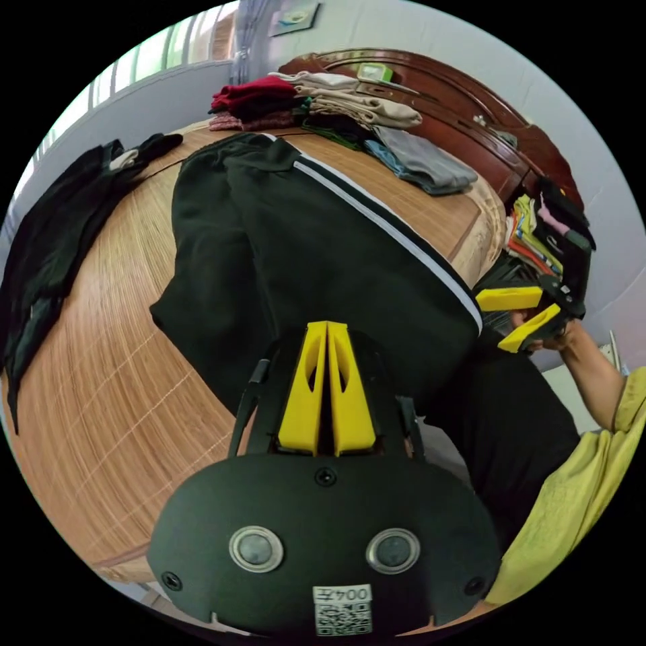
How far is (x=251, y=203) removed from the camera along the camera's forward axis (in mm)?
209

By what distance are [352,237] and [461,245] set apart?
0.335 meters

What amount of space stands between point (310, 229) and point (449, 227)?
1.310 ft

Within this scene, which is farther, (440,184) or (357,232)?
(440,184)

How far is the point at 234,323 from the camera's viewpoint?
0.176 meters

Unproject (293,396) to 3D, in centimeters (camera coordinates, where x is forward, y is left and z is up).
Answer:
(7.6, 1.3, -2.7)

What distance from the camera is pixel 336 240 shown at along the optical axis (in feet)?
0.758

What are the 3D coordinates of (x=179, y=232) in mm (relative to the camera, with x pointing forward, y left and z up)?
(213, 219, 146)

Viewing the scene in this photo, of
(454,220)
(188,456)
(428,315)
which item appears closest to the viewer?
(188,456)

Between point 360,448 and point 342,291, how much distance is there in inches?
6.65

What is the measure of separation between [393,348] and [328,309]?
0.259 feet

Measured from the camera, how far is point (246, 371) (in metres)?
0.164

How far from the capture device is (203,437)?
6.08 inches

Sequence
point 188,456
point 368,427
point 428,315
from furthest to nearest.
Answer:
1. point 428,315
2. point 188,456
3. point 368,427

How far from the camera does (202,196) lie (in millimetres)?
253

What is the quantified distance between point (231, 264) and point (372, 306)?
16.9cm

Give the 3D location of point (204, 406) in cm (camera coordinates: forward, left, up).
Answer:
(16.7, 12.6, -8.0)

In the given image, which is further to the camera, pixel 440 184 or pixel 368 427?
pixel 440 184

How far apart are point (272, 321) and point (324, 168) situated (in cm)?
27.7

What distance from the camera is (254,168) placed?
0.247 meters

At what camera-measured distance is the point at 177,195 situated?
23.9 cm

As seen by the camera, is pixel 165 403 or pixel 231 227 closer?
pixel 165 403

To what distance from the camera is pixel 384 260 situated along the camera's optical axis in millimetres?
230
